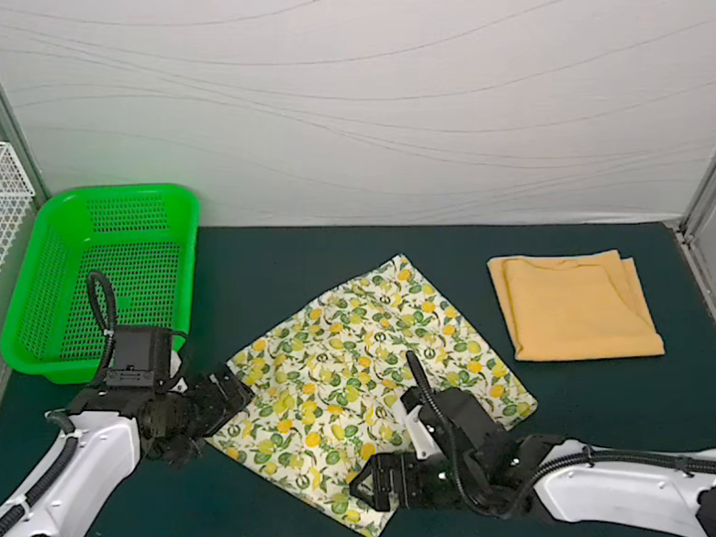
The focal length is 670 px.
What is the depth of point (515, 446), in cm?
71.3
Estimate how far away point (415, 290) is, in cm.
114.1
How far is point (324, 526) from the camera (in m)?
0.890
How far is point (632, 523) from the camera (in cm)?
57.6
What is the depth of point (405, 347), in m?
1.062
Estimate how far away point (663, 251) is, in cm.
123.5
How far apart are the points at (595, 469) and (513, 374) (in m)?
0.426
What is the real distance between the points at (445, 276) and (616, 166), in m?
0.361
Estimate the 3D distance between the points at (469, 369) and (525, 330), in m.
0.114
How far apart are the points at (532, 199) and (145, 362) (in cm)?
81.0
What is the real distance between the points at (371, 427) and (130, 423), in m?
0.423
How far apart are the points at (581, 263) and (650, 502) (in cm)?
67.3
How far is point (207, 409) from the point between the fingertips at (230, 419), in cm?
10.4
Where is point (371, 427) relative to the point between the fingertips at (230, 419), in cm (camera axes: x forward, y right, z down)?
6.3, 19.0, 2.4
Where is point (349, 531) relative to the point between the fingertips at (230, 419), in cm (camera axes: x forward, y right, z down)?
-1.9, 15.8, 14.3
